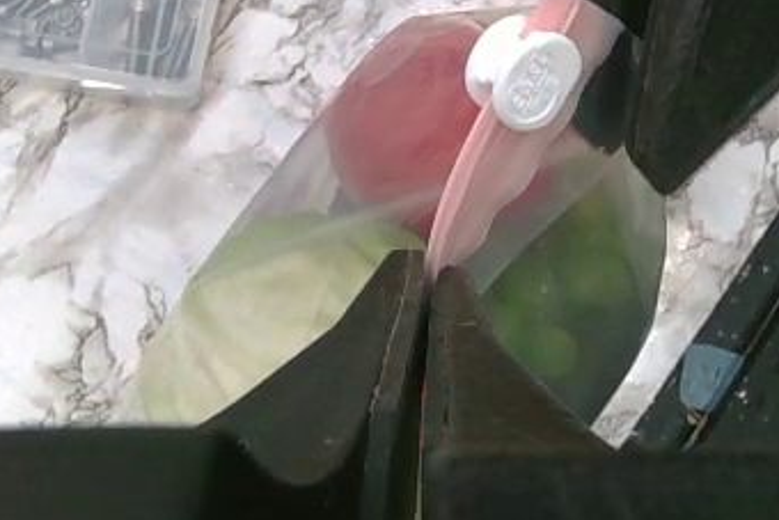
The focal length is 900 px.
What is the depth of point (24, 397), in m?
0.383
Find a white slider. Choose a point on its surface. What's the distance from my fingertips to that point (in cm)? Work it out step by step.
Where the fingertips would meet: at (423, 289), depth ≈ 14.9 cm
White slider: at (518, 72), depth ≈ 13.6 cm
Ahead = object depth - fingertip depth = 13.6 - 14.9 = -1.3 cm
Right of the fingertips ≈ 1.5 cm
Down from the fingertips ≈ -3.4 cm
Distance = √(ahead² + right² + down²) = √((-1.3)² + 1.5² + (-3.4)²) = 3.9 cm
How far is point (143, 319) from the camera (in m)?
0.399
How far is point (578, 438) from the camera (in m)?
0.079
